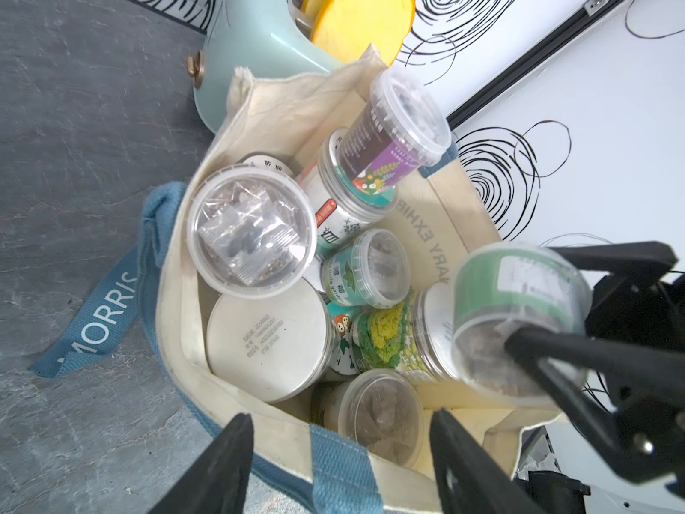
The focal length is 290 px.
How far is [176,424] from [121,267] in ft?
0.479

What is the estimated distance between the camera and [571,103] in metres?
0.653

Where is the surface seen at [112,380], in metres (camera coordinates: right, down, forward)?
(-0.199, 0.100, 0.246)

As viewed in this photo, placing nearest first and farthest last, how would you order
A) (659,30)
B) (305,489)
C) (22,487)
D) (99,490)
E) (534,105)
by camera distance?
1. (305,489)
2. (22,487)
3. (99,490)
4. (659,30)
5. (534,105)

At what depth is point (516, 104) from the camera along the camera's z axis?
737mm

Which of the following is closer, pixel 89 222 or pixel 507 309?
pixel 507 309

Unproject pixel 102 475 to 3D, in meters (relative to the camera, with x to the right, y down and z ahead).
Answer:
(-0.190, 0.162, 0.224)

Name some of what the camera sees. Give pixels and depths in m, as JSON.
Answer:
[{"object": "green-banded tub", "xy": [519, 307], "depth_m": 0.155}]

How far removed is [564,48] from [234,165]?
85.9cm

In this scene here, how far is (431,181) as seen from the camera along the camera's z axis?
288 mm

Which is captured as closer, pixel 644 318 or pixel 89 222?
pixel 644 318

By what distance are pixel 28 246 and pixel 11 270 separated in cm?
2.1

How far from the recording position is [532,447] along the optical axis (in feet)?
2.054

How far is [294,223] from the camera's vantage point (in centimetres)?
16.0

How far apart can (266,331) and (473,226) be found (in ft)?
0.698

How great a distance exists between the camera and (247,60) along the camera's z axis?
0.291m

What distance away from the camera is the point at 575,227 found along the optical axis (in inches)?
25.55

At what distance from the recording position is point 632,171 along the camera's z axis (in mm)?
581
